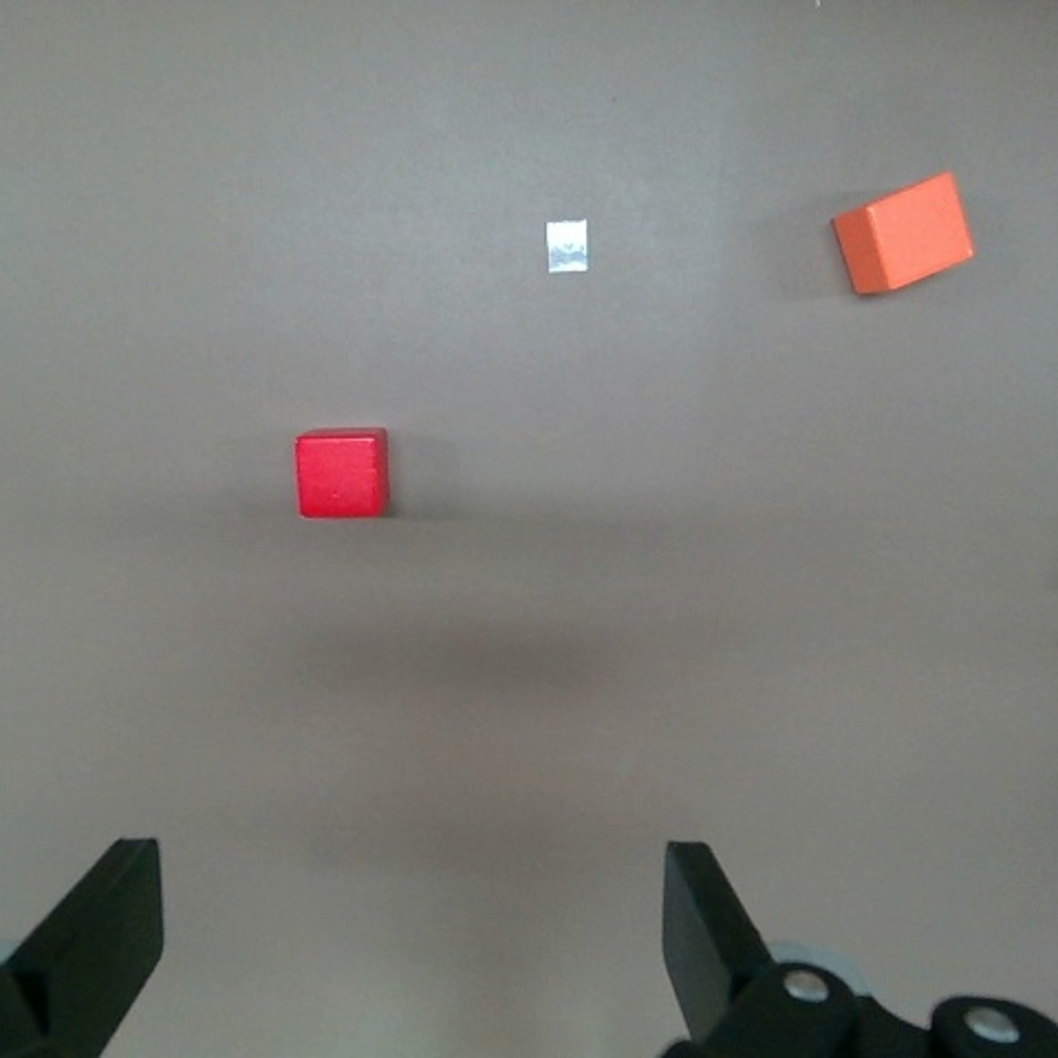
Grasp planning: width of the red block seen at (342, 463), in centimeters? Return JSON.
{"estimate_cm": 5.2}
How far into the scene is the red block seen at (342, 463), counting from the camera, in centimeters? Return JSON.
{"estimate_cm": 50.7}
